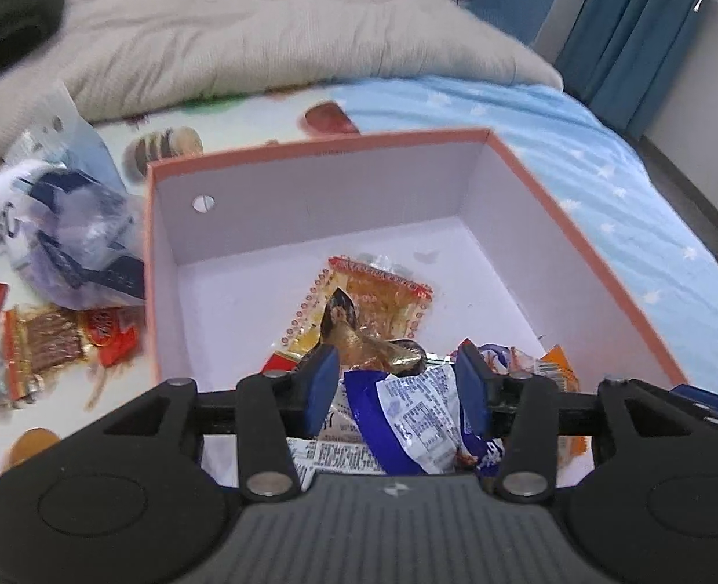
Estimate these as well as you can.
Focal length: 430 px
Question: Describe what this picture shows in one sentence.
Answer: A black gripper with blue-tipped fingers is over an open white box with a pinkish rim that holds several wrapped packets, with more packets lying to its left on a patterned cloth.

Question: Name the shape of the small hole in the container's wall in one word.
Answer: Round

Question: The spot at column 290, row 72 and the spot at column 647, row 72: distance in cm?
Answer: My estimate is 188.0 centimetres.

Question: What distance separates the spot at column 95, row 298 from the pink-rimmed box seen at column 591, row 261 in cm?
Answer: Roughly 38.1 centimetres.

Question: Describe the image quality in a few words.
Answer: Evenly lit, slightly soft and grainy.

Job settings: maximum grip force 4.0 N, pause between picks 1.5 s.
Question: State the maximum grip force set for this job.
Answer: The maximum grip force is 4.0 N.

